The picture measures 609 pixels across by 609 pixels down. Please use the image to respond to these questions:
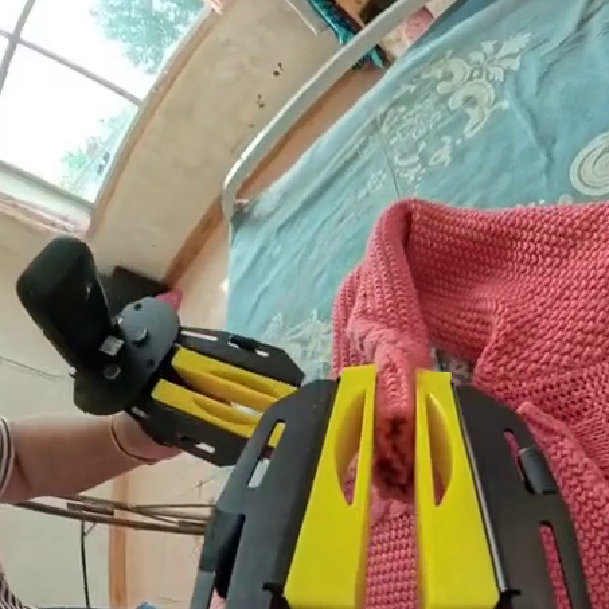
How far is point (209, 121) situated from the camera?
279.9 cm

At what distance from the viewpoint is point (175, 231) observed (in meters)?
3.490

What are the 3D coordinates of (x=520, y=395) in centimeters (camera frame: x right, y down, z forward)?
(15.3, 6.2, 23.2)

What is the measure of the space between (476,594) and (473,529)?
14 mm

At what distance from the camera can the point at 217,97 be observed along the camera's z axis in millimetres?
2662

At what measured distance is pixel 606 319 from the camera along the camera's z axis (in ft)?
0.686

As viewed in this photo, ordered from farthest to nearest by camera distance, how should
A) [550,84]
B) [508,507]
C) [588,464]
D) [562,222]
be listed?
[550,84] → [562,222] → [588,464] → [508,507]

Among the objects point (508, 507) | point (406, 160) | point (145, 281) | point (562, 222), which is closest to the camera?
point (508, 507)

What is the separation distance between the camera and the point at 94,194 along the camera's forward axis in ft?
10.847

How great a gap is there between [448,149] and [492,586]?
1.830 ft

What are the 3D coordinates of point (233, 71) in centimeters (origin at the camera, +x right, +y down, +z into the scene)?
(-57.8, -167.5, 252.3)

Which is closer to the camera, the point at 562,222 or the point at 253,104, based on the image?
the point at 562,222

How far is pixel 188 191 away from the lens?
3.209 metres

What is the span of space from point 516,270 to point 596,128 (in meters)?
0.220

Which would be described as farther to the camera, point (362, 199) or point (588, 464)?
point (362, 199)

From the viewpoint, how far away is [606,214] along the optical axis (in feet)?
0.777

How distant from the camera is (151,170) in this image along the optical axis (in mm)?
3080

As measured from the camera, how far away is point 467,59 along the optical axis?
554 mm

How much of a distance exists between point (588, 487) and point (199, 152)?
10.770ft

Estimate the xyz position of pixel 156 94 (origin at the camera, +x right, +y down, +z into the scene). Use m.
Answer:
(-1.173, -1.603, 2.640)

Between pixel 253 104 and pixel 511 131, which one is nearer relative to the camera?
pixel 511 131

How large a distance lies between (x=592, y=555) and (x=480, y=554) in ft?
0.655

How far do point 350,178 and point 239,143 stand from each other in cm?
251.8
